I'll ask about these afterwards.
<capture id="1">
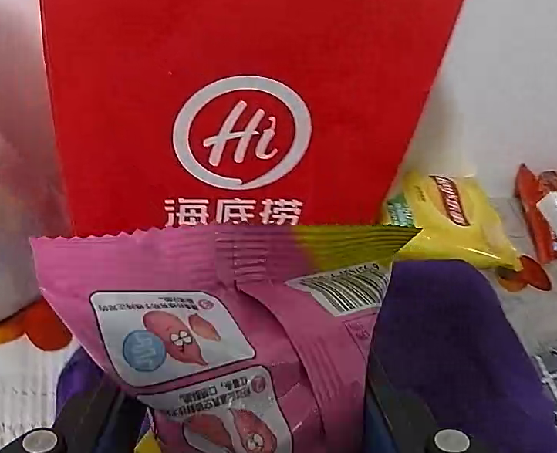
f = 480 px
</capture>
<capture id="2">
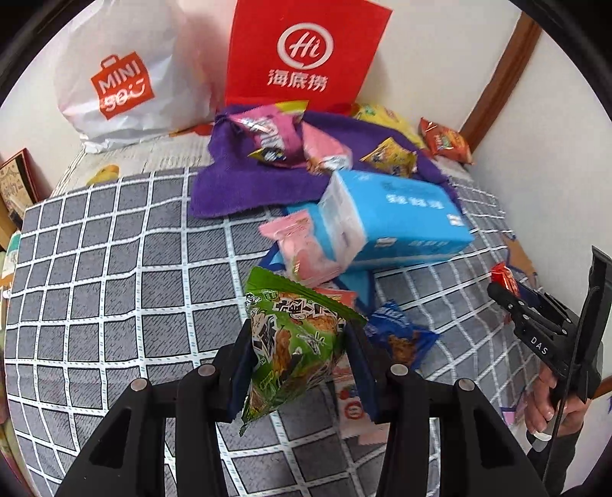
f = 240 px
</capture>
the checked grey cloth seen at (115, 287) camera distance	15 centimetres
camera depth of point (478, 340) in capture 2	20 centimetres
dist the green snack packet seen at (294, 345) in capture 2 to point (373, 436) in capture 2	11 centimetres
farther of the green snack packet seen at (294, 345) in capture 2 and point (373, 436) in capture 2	point (373, 436) in capture 2
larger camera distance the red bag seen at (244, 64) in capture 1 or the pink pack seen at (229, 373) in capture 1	the red bag
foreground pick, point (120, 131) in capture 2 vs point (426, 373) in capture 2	point (426, 373) in capture 2
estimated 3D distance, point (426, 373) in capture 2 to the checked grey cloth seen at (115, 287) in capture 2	28 centimetres
